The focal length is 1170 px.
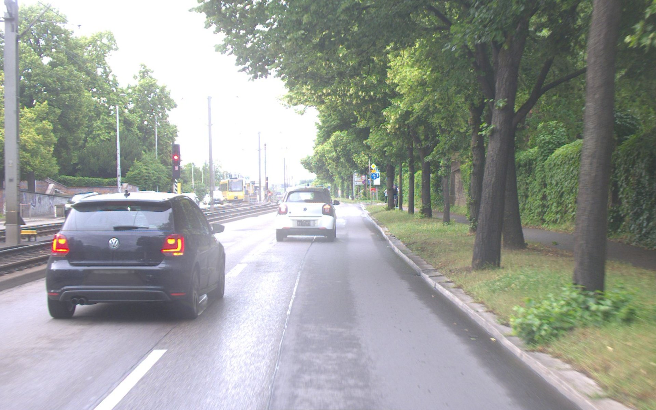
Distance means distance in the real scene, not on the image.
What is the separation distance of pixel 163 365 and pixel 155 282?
2.16 m

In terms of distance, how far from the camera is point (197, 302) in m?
12.6

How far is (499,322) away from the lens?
1275 centimetres

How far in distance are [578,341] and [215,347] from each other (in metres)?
3.37

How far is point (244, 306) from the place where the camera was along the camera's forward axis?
582 inches

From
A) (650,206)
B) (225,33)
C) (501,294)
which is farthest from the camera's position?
(650,206)

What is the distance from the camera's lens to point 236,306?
587 inches

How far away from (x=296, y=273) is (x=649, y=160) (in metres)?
10.9

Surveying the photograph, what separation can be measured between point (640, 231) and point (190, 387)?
19.7 metres

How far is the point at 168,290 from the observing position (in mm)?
12057

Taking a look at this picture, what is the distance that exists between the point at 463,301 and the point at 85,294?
217 inches

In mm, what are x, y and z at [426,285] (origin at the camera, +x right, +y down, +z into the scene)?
(1566, 1301, 18176)

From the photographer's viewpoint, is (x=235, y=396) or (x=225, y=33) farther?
(x=225, y=33)

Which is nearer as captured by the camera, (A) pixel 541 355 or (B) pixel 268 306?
(A) pixel 541 355

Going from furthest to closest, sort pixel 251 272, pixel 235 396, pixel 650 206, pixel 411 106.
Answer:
pixel 411 106 > pixel 650 206 > pixel 251 272 > pixel 235 396

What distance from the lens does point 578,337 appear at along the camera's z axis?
33.5ft

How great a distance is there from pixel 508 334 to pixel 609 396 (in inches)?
144

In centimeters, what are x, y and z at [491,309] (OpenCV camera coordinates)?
(193, 126, 1365)

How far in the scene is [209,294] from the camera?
12.1m

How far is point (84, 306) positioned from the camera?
1196 centimetres

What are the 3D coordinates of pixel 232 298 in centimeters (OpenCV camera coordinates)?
(-125, 131, 1578)

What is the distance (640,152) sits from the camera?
91.0ft

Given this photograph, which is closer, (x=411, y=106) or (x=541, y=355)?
(x=541, y=355)
